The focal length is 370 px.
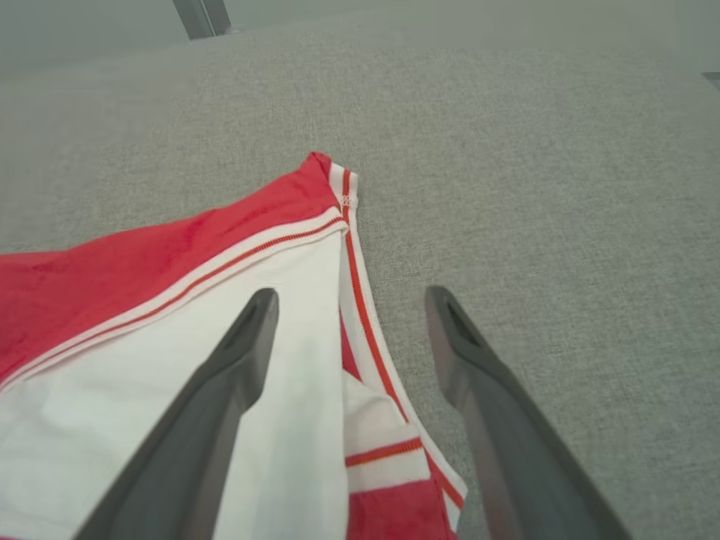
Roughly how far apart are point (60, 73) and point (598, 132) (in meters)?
0.409

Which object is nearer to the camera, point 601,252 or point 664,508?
point 664,508

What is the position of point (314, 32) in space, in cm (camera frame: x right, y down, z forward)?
(-3.7, -19.2, 29.3)

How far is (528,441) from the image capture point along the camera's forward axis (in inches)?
2.55

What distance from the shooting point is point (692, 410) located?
0.151 metres

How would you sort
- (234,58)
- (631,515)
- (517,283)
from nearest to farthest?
(631,515) < (517,283) < (234,58)

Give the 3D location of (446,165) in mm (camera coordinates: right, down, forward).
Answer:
(49, -59, 213)

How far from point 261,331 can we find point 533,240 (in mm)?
151

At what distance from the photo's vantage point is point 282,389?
15.3cm

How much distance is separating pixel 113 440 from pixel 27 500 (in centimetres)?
4.1

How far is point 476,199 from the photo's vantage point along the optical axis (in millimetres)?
201

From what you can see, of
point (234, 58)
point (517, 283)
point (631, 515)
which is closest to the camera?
point (631, 515)

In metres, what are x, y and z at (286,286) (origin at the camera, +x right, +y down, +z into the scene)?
(-0.037, 0.008, 0.179)

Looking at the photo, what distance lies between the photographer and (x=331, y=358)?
159mm

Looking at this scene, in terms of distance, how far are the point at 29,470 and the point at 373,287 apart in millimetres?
167

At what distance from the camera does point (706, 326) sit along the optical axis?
0.167 metres

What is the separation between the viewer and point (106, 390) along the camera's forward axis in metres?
0.157

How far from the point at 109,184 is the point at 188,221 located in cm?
6.9

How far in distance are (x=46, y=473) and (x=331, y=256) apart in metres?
0.153

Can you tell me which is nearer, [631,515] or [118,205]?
[631,515]

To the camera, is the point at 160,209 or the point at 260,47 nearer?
the point at 160,209

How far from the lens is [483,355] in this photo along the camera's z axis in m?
0.082

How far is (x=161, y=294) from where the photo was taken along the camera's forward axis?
0.180 metres
